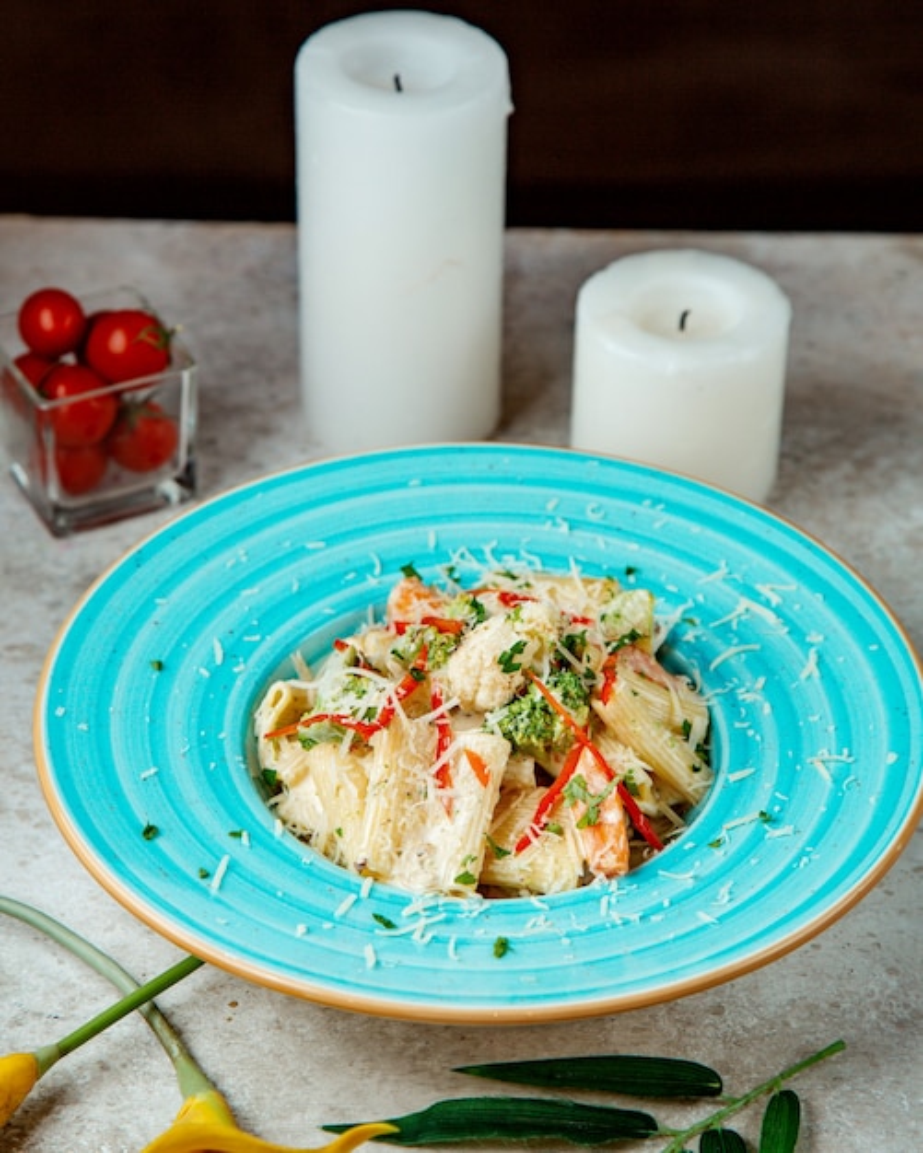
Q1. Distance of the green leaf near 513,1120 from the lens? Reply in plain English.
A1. The estimated depth of the green leaf near 513,1120 from the camera is 809mm.

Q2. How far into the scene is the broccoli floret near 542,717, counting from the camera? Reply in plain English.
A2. Looking through the camera, the broccoli floret near 542,717 is about 863mm away.

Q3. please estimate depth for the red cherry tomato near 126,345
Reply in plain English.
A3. The red cherry tomato near 126,345 sits 1051mm from the camera.

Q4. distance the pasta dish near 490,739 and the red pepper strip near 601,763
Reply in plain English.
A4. The distance separating the pasta dish near 490,739 and the red pepper strip near 601,763 is roughly 36mm.

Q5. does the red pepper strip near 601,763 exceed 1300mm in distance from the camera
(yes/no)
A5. No

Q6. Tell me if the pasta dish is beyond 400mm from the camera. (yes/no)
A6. Yes

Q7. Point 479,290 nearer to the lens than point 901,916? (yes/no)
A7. No

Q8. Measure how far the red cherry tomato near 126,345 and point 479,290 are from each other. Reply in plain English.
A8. The real-world distance between the red cherry tomato near 126,345 and point 479,290 is approximately 139mm.

